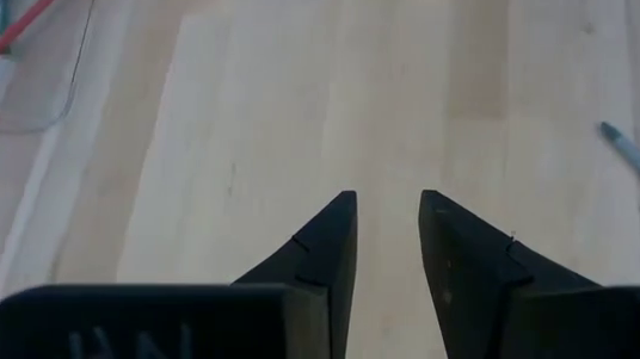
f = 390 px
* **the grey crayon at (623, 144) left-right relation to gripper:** right
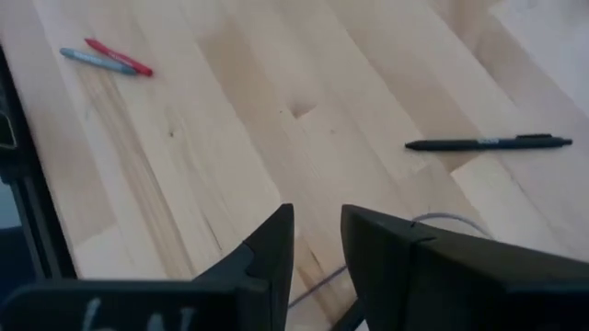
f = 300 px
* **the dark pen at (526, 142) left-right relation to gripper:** right
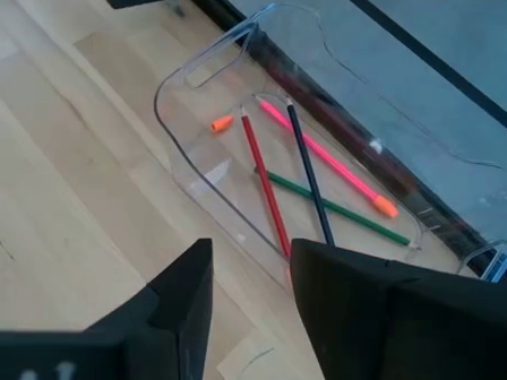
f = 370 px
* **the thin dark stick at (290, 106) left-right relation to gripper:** right
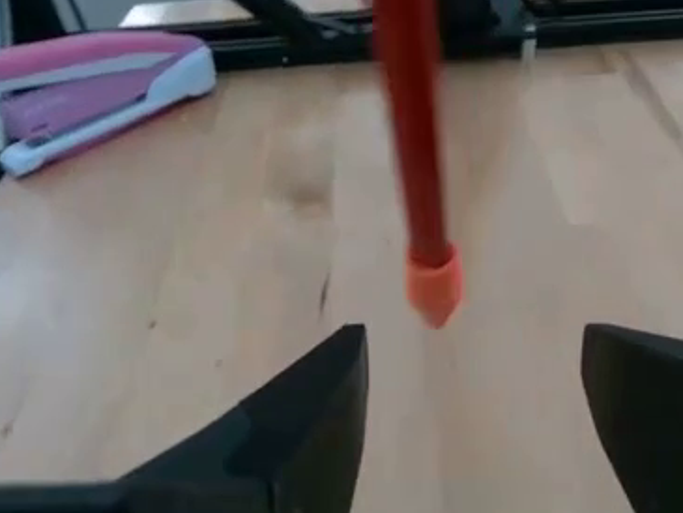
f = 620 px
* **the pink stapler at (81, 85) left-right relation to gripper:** left
